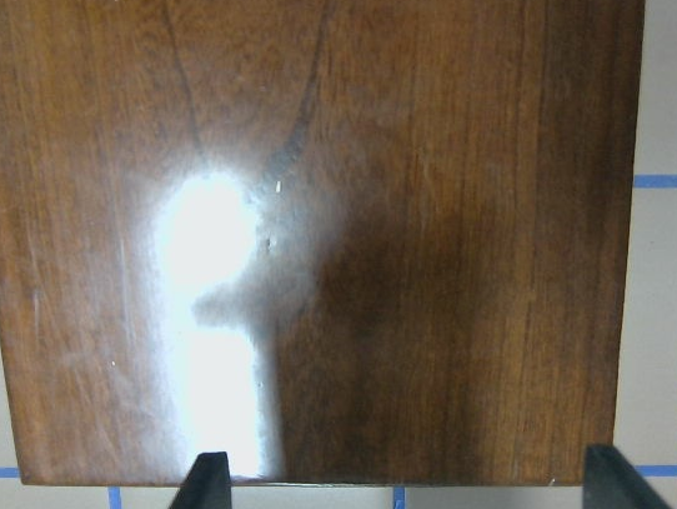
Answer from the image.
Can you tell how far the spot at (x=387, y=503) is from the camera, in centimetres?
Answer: Approximately 48.4 centimetres.
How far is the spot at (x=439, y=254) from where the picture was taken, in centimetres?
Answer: Estimated at 23.6 centimetres.
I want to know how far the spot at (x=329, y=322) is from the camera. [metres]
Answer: 0.243 metres from the camera.
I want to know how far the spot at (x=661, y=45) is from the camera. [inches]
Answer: The camera is 16.0 inches from the spot at (x=661, y=45).
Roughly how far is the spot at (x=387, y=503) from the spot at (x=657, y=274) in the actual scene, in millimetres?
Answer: I get 285 millimetres.
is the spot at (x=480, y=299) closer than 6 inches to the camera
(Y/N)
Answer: N
